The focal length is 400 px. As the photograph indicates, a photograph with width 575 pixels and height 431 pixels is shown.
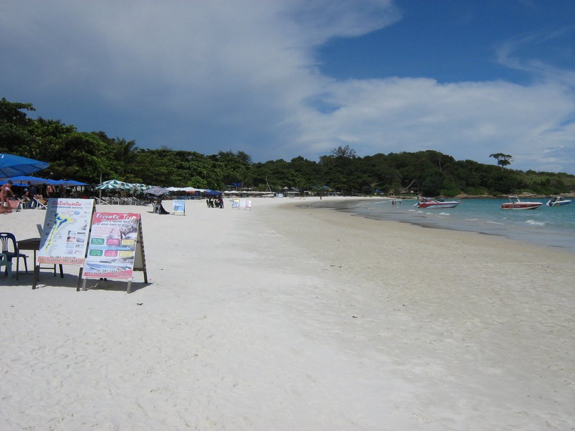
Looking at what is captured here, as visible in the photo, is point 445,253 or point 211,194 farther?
point 211,194

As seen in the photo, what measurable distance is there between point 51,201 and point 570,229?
28984 millimetres

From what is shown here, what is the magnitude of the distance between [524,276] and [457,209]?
5446cm

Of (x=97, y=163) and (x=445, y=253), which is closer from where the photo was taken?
(x=445, y=253)

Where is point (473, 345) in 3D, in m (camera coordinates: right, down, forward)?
(2.38, 1.67, 5.05)

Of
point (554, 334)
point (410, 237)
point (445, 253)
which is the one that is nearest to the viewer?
point (554, 334)

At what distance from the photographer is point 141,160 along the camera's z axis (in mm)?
58625

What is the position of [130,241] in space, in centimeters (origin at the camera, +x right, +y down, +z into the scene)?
(-260, 43, 654)

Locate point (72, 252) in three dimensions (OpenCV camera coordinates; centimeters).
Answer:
(-354, 61, 652)

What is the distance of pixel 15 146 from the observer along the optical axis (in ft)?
98.4

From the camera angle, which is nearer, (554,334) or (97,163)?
(554,334)

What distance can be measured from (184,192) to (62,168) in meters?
29.1

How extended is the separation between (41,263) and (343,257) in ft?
25.6

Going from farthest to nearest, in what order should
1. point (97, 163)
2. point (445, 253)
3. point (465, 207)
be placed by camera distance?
point (465, 207)
point (97, 163)
point (445, 253)

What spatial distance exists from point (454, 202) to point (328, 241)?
46.8 meters

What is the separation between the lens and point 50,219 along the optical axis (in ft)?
21.7

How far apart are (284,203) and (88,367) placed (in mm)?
62349

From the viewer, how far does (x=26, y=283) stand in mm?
6797

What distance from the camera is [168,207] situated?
36688mm

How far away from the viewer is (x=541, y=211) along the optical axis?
5150 centimetres

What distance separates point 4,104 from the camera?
106 ft

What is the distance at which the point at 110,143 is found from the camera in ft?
247

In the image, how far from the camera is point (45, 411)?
3105mm
